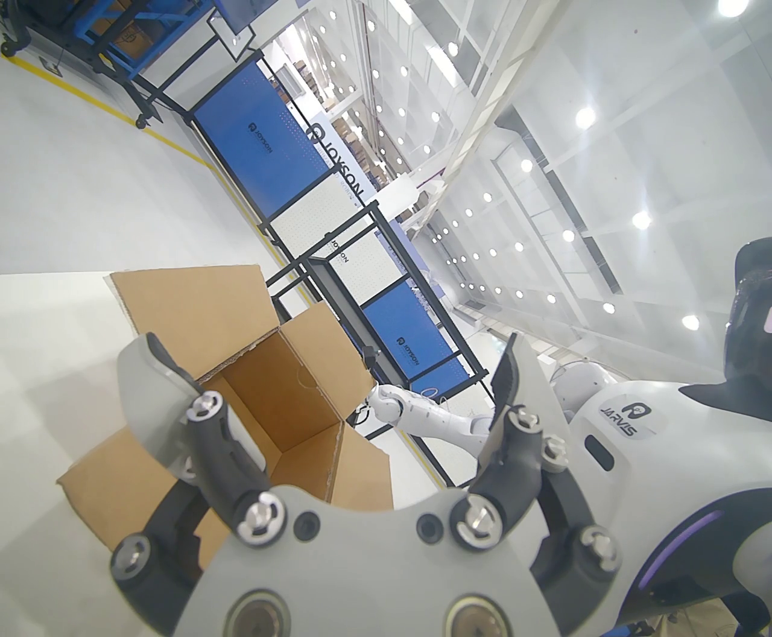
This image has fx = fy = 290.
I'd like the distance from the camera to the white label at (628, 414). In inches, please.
roughly 15.2 in

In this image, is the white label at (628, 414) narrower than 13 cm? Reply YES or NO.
YES

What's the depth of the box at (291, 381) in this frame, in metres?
roughly 0.566 m

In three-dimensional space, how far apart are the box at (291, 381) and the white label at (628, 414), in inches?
roughly 21.6 in

